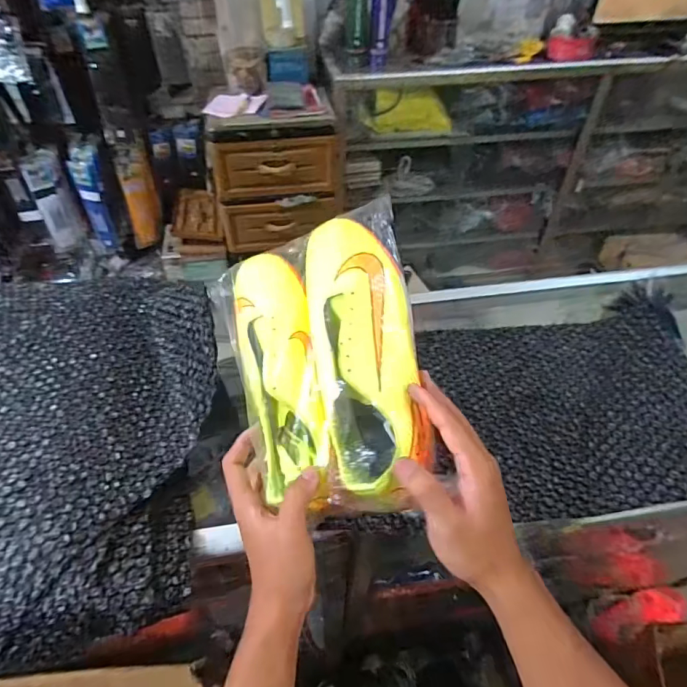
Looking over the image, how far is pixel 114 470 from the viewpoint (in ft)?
1.581

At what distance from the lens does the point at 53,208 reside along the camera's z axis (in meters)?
1.783

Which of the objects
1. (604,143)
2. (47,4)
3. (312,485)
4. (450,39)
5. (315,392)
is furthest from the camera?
(604,143)

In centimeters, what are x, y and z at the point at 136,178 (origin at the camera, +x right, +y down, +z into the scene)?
(-79.8, -62.8, 177.3)

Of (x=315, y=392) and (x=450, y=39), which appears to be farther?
(x=450, y=39)

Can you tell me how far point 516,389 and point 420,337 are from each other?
15.6 cm

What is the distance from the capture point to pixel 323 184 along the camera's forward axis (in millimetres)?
1663

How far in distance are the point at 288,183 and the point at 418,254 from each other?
806 mm

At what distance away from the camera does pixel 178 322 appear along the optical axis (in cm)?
60.4

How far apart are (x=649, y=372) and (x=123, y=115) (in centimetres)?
178.7

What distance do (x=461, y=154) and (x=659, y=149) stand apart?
0.874 metres

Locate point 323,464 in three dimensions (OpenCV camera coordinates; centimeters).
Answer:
(-1.7, 10.3, 38.5)

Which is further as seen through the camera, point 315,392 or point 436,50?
point 436,50

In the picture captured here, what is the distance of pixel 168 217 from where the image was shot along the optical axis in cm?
192.3

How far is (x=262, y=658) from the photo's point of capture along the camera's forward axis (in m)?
0.341

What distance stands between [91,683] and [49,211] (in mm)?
1686

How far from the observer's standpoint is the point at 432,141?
1.833 m

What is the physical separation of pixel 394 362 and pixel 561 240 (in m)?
2.114

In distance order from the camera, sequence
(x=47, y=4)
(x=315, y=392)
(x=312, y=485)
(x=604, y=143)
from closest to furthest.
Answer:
(x=312, y=485) < (x=315, y=392) < (x=47, y=4) < (x=604, y=143)

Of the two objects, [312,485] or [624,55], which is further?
[624,55]

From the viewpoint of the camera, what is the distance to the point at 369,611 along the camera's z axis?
1.161m

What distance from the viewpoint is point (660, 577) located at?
1257 millimetres

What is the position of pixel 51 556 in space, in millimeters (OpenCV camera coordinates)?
(-273, 201, 410)
